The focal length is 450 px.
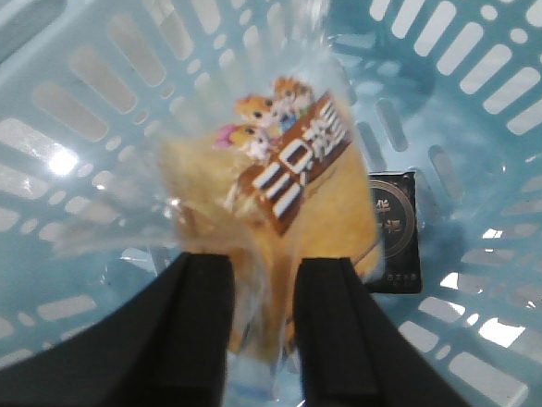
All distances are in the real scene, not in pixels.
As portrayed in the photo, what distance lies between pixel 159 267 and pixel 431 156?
0.643 ft

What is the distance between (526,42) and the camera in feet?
0.737

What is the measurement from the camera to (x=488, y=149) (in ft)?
0.988

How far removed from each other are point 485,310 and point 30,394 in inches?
7.88

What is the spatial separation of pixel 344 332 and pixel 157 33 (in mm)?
163

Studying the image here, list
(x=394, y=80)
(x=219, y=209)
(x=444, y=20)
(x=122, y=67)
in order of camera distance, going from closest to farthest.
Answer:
(x=219, y=209), (x=122, y=67), (x=444, y=20), (x=394, y=80)

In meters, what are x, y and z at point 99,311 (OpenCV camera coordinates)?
(-0.102, 0.064, 0.276)

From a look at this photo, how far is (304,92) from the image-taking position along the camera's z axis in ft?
0.674

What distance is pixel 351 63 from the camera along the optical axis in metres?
0.320

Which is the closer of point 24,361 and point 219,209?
point 24,361

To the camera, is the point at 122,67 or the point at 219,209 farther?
the point at 122,67

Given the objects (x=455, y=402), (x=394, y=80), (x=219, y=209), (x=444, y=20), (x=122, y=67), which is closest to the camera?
(x=455, y=402)

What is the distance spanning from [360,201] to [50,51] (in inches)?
5.29

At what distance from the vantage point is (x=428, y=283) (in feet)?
0.908

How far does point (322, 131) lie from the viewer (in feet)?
0.644

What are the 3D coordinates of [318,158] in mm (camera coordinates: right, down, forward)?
(20, -19, 190)

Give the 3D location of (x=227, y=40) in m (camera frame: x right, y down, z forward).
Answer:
(-0.023, -0.089, 0.243)

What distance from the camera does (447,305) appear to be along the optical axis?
0.243 meters

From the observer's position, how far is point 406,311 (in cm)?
27.0

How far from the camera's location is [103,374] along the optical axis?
0.068m

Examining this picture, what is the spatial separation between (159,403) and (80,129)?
16.4 cm

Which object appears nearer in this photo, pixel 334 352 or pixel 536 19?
pixel 334 352

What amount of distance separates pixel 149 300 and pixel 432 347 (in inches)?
6.94
